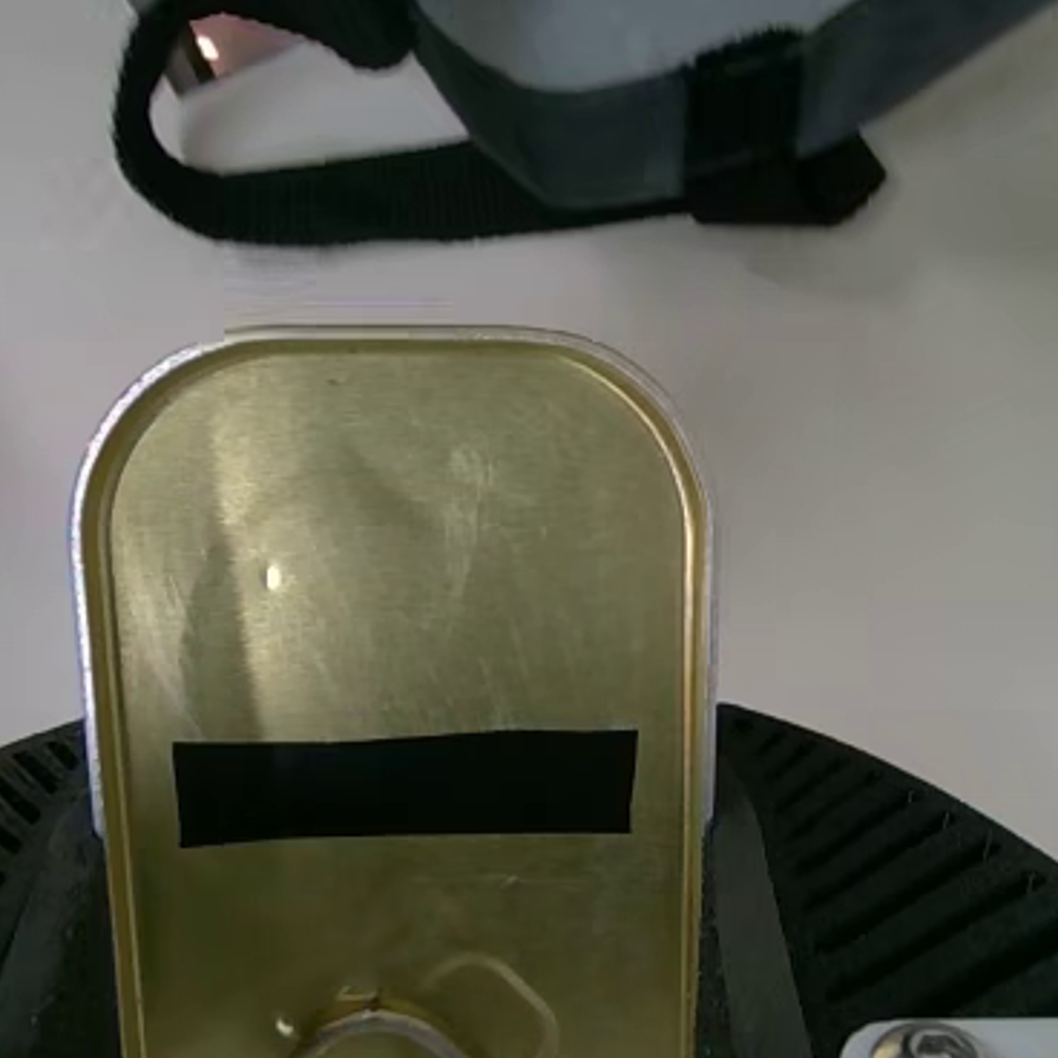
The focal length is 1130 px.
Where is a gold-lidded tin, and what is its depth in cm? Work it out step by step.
Location: (395, 564)
Edges: (108, 845), (701, 836)
Span in the image = √((701 − 108)² + (845 − 836)²) = 593 px
True span ≈ 5.2 cm
Depth = focal length × true span ÷ span in the image = 1130 × 5.2 ÷ 593 = 9.9 cm
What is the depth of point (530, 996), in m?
0.102
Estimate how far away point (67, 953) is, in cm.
8.5
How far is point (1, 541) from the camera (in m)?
0.268
